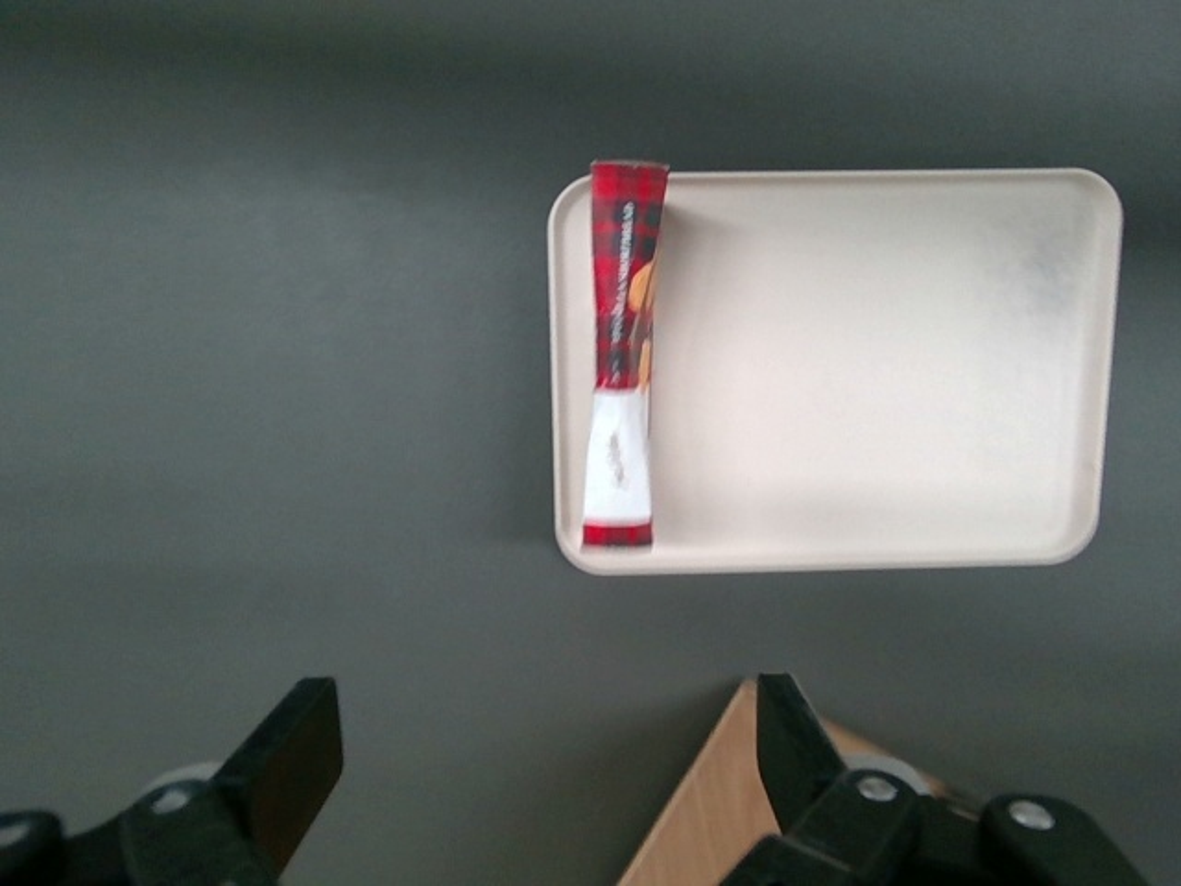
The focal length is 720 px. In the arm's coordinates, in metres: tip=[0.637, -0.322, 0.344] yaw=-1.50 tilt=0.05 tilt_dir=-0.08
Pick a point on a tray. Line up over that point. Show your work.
Tray: pixel (882, 349)
Going straight down, the gripper lands at: (571, 472)
Offset right in the picture ≈ 0.213 m
Offset up in the picture ≈ 0.082 m
Picture right, in the arm's axes = (cos(yaw), sin(yaw)) = (cos(-1.50), sin(-1.50)) = (0.071, -0.997)
Picture up, in the arm's axes = (-sin(yaw), cos(yaw)) = (0.997, 0.071)
Move = offset right × picture right + offset up × picture up = 0.213 × (0.071, -0.997) + 0.082 × (0.997, 0.071) = (0.097, -0.207) m
Goal = tip + move = (0.637, -0.322) + (0.097, -0.207) = (0.734, -0.529) m
Distance to move = √(0.097² + (-0.207)²) = 0.229 m
Lined up before the move (within 0.02 m)? 0.229 ≥ 0.02, so no
